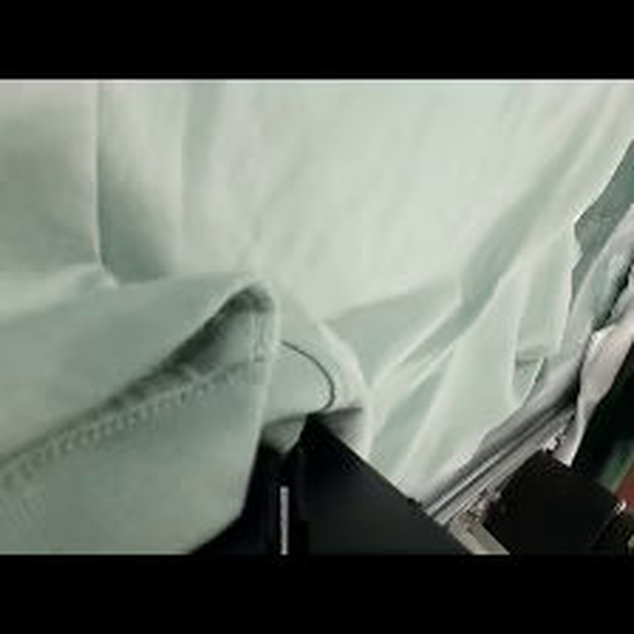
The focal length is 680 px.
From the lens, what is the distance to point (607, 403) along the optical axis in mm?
575

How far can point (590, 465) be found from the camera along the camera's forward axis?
1.932ft
